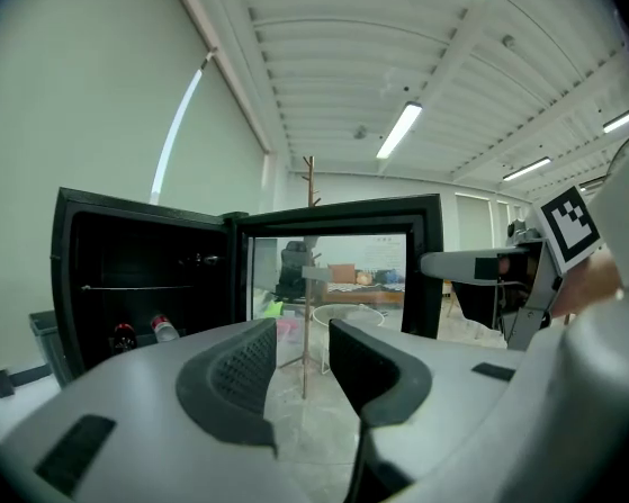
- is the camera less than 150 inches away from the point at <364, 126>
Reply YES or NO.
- YES
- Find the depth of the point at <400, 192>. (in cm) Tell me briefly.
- From where the picture was taken, the point at <400, 192> is about 350 centimetres away.
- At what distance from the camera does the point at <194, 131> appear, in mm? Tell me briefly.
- Relative to the camera, the point at <194, 131> sits at a depth of 883 millimetres.
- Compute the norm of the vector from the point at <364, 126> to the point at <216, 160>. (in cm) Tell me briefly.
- Measured in 3D, the distance from the point at <364, 126> to the point at <216, 160> is 192 centimetres.
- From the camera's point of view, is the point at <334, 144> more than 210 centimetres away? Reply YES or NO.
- YES
